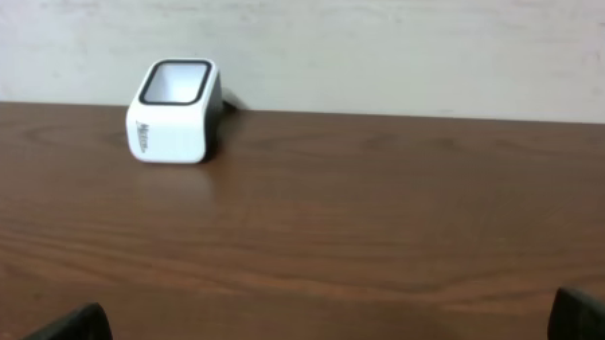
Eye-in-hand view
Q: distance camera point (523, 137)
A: roughly 536 mm
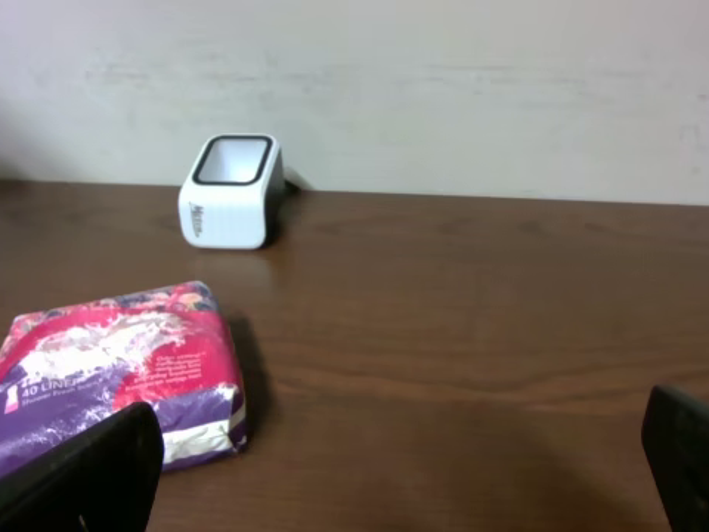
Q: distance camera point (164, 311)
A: roughly 319 mm
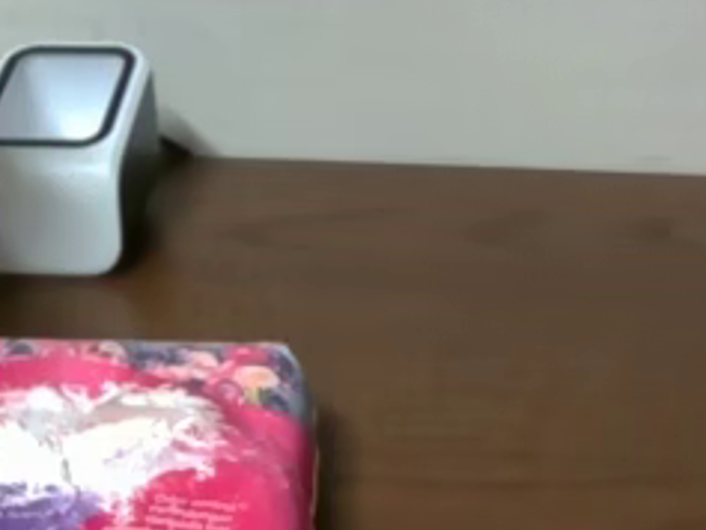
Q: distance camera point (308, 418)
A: roughly 318 mm
